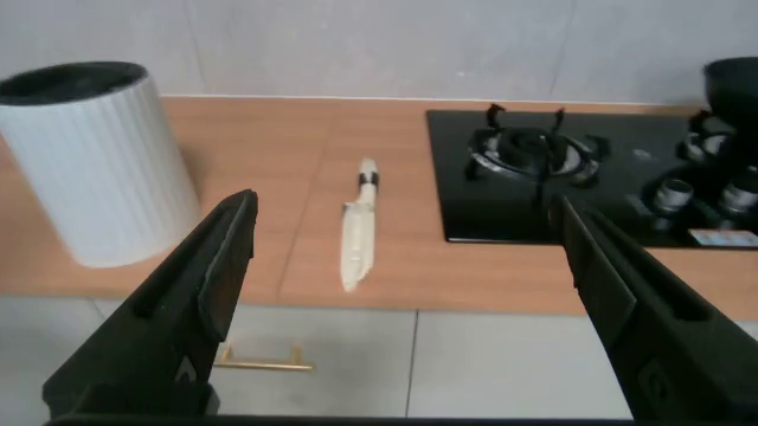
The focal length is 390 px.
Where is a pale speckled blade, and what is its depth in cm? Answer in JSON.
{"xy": [359, 225], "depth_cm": 49.8}
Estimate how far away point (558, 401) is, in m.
0.607
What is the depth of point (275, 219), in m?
0.528
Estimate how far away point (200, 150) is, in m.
0.684
